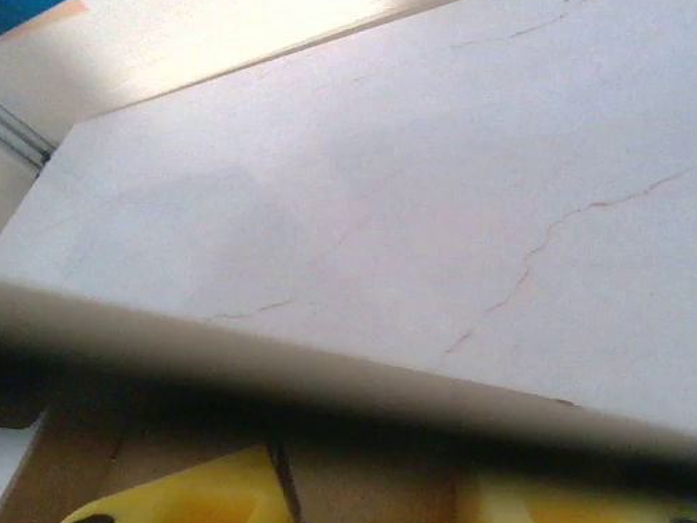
From the lens, the surface at (x=595, y=435) is about 8.5 inches away.
From the lens, the surface at (x=264, y=479) is about 2.9 inches away.
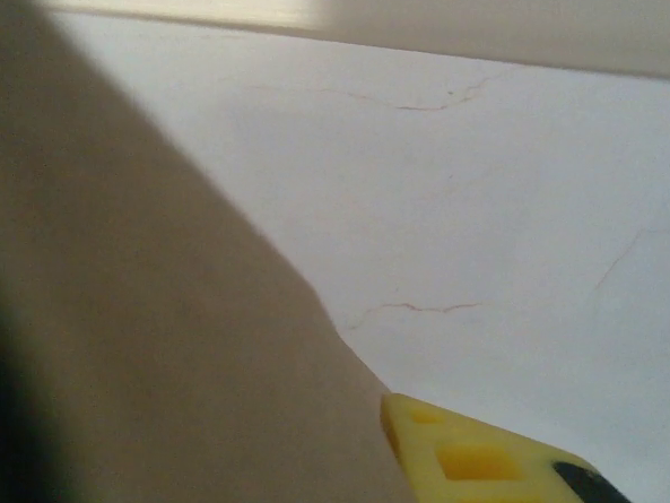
From the lens, the surface at (x=243, y=162) is about 14.4 inches away.
From the lens, the surface at (x=515, y=6) is about 13.5 inches away.
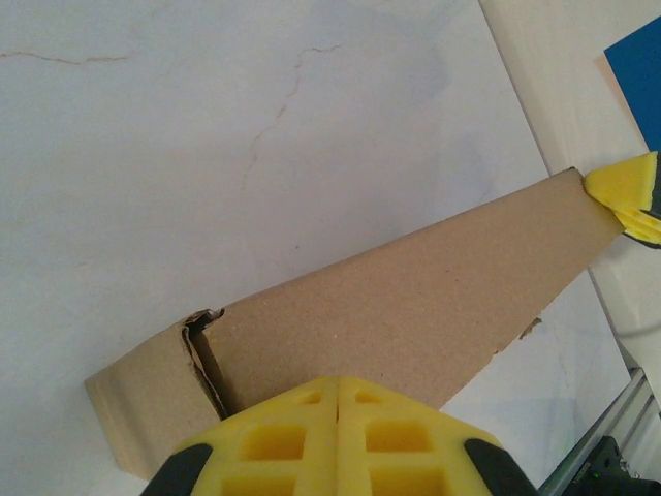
From the lens, the surface at (x=574, y=413) is about 19.0 inches away.
From the lens, the surface at (x=615, y=357) is about 23.7 inches away.
